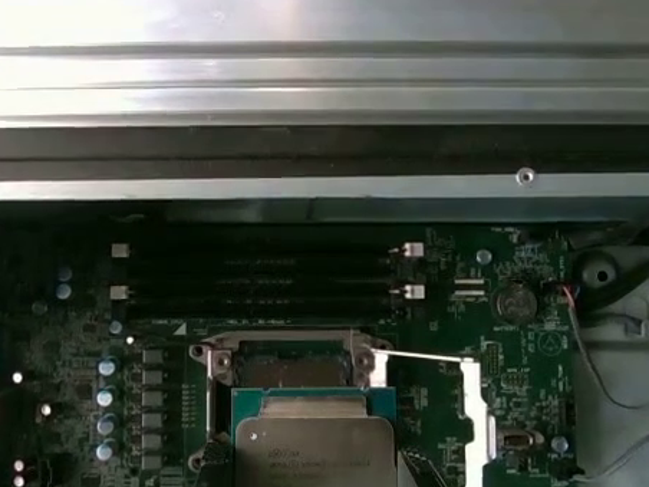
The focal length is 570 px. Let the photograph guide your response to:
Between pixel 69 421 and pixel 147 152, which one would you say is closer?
pixel 147 152

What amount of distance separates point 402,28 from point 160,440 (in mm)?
259

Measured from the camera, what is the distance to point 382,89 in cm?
32.4

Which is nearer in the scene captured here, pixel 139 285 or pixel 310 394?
pixel 310 394

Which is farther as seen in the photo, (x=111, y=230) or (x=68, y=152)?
(x=111, y=230)

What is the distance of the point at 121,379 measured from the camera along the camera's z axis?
27.9 centimetres

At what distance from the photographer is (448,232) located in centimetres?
29.9

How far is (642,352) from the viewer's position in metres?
0.316

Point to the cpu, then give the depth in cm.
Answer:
(313, 486), 14.9 cm

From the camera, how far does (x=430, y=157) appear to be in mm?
146

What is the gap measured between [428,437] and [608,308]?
4.87 inches

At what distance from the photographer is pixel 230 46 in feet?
1.049

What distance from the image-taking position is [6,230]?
0.927ft

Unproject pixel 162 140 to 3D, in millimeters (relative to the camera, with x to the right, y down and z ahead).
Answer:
(-41, -26, 141)

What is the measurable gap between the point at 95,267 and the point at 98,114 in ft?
0.298

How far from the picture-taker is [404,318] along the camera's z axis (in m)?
0.291

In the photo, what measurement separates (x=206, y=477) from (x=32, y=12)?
0.297 metres

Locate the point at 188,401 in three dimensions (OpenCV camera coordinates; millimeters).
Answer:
(-68, 79, 281)
